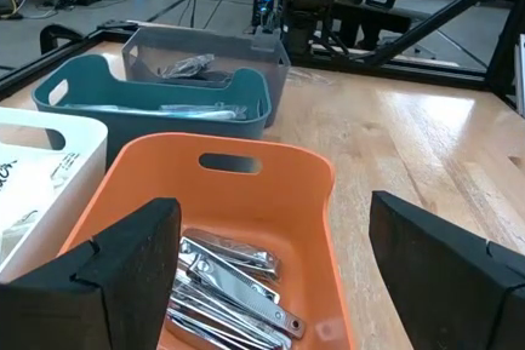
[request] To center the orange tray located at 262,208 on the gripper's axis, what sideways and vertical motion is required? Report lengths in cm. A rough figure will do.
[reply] Right: 1 centimetre, then down: 10 centimetres
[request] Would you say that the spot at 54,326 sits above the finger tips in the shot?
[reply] No
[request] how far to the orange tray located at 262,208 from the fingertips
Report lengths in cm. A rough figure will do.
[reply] 20 centimetres
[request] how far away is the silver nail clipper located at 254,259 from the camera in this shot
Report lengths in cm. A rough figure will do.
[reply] 28 centimetres
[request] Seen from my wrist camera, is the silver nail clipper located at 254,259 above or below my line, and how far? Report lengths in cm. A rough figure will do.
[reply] Down: 13 centimetres
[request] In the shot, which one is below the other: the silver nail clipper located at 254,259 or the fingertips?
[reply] The silver nail clipper located at 254,259
